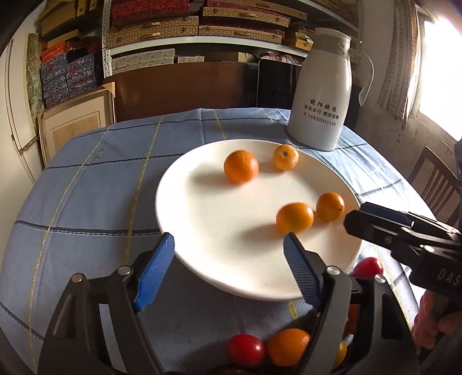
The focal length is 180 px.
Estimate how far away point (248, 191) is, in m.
0.239
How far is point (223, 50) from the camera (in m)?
0.868
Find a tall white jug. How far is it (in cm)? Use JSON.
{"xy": [323, 91], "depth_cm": 29.3}
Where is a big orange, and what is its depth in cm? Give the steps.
Location: (241, 164)
Opposite edges: (226, 176), (254, 157)
Apparent size = sqrt((254 - 226)**2 + (176 - 157)**2) = 34 px
Real size ~ 4.6 cm
Distance from the camera = focal length * real size / apparent size = 180 * 4.6 / 34 = 24.4 cm
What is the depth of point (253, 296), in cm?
11.0
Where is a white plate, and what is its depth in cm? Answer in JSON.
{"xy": [228, 240], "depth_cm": 18.1}
